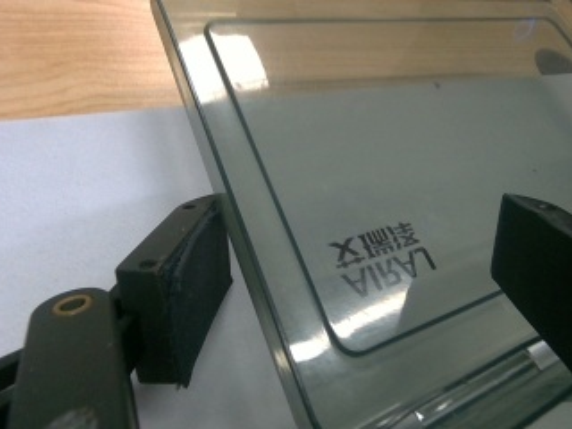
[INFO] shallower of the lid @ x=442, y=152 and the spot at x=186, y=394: the spot at x=186, y=394
